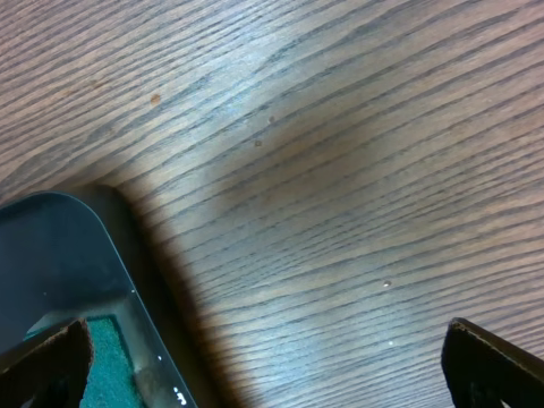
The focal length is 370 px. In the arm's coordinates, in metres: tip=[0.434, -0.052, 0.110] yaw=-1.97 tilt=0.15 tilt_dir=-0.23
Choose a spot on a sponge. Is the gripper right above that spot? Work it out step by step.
Sponge: pixel (110, 363)
Spot straight below the gripper: (271, 209)
Error right in the image ≈ -0.087 m
Error up in the image ≈ -0.081 m
Image right, in the arm's axes = (cos(yaw), sin(yaw)) = (cos(-1.97), sin(-1.97)) = (-0.389, -0.921)
Image up, in the arm's axes = (-sin(yaw), cos(yaw)) = (0.921, -0.389)
Move = error right × image right + error up × image up = -0.087 × (-0.389, -0.921) + (-0.081) × (0.921, -0.389) = (-0.041, 0.112) m
Goal = tip + move = (0.434, -0.052) + (-0.041, 0.112) = (0.393, 0.060) m
Length of the move = √((-0.041)² + 0.112²) = 0.119 m
Lined up (within 0.02 m)? 0.119 ≥ 0.02, so no
